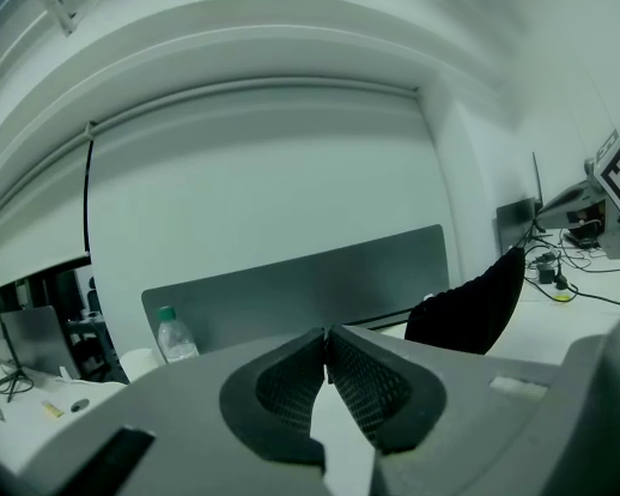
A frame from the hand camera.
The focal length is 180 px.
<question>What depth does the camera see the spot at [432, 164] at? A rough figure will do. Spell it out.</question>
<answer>Seven hundred seventy-five millimetres.</answer>
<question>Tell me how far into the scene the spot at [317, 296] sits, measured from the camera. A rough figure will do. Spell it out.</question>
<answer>Three hundred ninety-eight millimetres.</answer>
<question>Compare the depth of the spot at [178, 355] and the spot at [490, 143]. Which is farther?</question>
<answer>The spot at [490, 143].</answer>
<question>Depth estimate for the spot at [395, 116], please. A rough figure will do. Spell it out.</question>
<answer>Seven hundred thirty-six millimetres.</answer>
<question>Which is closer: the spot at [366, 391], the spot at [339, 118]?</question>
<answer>The spot at [366, 391].</answer>
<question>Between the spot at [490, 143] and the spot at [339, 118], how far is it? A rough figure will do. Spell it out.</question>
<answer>Nine hundred fourteen millimetres.</answer>
